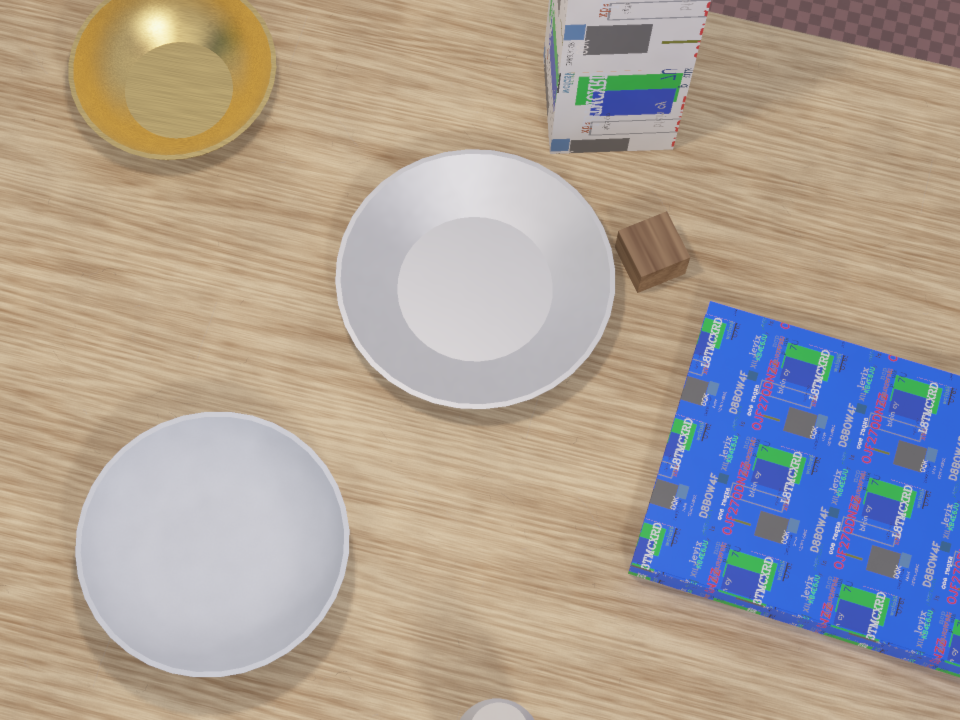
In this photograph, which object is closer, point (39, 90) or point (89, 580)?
point (89, 580)

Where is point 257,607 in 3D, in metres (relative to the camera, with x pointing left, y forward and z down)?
(0.127, 1.115, 0.141)

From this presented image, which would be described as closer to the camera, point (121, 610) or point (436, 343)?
point (121, 610)

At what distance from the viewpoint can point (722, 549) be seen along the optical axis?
111.1 centimetres

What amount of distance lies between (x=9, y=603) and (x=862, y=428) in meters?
0.502

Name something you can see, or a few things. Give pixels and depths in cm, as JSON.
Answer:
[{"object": "block", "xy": [652, 252], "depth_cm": 116.9}]

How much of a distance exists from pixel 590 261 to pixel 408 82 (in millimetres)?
171

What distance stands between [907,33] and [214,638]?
1216 millimetres

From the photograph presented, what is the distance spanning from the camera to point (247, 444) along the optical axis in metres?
1.131

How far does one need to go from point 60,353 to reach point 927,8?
1.195 m

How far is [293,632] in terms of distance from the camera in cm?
109.0

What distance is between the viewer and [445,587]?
112.5 cm

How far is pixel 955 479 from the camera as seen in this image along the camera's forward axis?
1127 mm

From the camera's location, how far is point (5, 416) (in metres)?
1.154

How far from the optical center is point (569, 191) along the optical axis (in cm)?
118.4

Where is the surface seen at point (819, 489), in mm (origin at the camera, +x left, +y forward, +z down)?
(-195, 1124, 74)

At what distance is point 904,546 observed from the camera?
1113 millimetres
